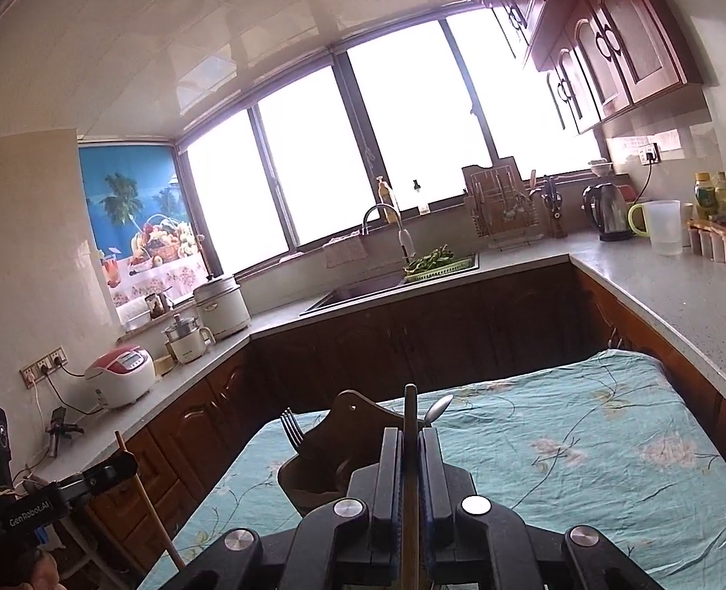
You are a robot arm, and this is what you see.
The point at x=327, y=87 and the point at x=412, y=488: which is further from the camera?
My answer is the point at x=327, y=87.
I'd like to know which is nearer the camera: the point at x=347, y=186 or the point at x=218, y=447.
The point at x=218, y=447, by the look of it.
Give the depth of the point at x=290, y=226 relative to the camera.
7.4 ft.
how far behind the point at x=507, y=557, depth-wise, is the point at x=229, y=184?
7.4 ft farther.
